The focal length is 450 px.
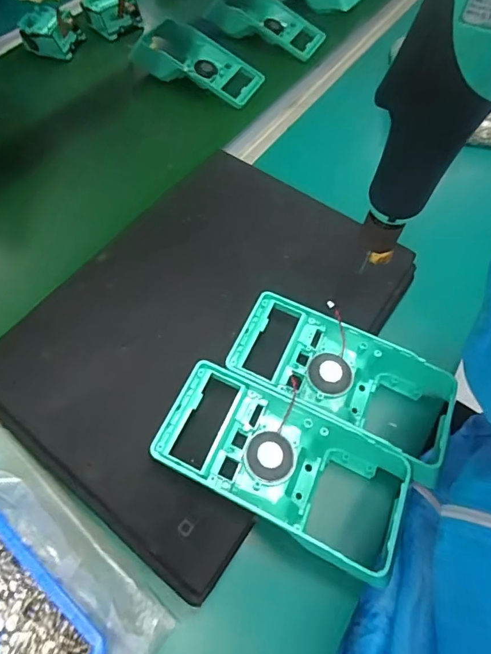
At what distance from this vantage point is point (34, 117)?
0.578 m

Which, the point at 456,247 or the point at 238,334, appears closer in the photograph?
the point at 238,334

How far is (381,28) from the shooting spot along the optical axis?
712mm

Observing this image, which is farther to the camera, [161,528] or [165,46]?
[165,46]

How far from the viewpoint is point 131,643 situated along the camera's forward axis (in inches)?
12.01

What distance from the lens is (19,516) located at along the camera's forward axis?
1.104 feet

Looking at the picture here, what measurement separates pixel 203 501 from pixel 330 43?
747 mm

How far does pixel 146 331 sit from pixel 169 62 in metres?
0.403

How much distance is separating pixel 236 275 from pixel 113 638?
0.287m

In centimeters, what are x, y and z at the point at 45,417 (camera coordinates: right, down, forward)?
(-15.4, 6.8, 34.7)

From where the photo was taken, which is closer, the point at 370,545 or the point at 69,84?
the point at 370,545

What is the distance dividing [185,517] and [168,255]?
23.0 cm

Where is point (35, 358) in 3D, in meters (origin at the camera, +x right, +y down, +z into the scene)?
(-0.172, 0.025, 0.363)

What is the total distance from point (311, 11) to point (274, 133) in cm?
31.7

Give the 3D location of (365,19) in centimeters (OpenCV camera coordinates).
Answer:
(21.2, -54.2, 74.5)

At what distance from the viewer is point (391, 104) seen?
0.640ft

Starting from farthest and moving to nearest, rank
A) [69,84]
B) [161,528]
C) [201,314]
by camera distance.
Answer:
[69,84] > [201,314] > [161,528]

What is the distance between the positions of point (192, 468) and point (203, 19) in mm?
673

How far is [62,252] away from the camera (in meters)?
0.520

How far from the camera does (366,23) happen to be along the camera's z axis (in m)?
0.721

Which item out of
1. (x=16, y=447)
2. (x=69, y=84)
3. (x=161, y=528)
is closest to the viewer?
(x=161, y=528)

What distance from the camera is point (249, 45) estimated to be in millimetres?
645

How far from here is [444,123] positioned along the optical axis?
197 millimetres
